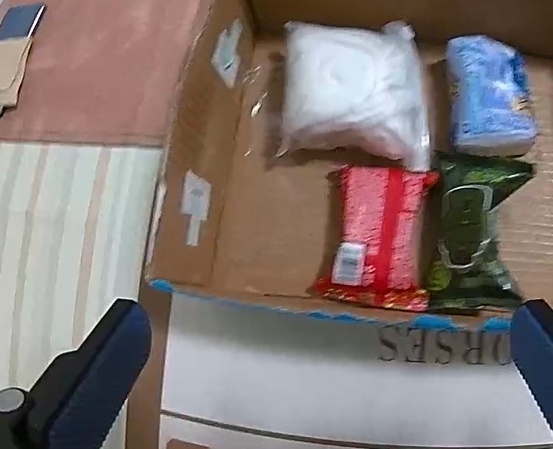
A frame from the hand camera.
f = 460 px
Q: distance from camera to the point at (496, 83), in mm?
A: Maybe 332 millimeters.
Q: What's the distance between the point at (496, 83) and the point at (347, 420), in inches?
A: Roughly 11.6 inches in a straight line.
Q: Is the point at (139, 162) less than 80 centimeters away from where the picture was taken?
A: Yes
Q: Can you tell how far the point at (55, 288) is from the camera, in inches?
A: Roughly 16.0 inches.
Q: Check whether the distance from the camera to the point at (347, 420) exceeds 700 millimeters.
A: No
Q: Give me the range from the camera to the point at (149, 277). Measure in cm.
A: It's about 27.9 centimeters away.
